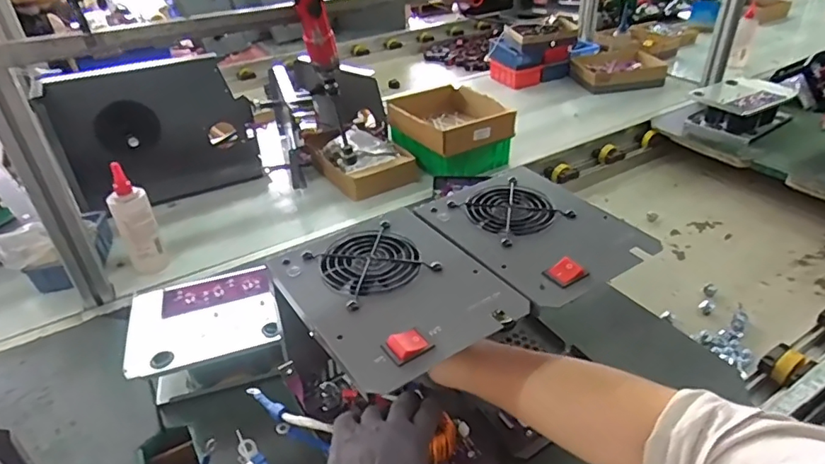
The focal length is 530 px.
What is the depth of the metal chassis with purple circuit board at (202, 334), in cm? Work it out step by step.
Edges: (122, 366), (282, 327)
Real size ≈ 20.5 cm
Size in pixels = sqrt((282 - 122)^2 + (366 - 327)^2) = 165 px
Depth = focal length * real size / size in pixels = 530 * 20.5 / 165 = 65.8 cm
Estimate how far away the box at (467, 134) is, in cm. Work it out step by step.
Edges: (388, 100), (514, 135)
Real size ≈ 26.6 cm
Size in pixels = sqrt((514 - 388)^2 + (135 - 100)^2) = 131 px
Depth = focal length * real size / size in pixels = 530 * 26.6 / 131 = 107.6 cm
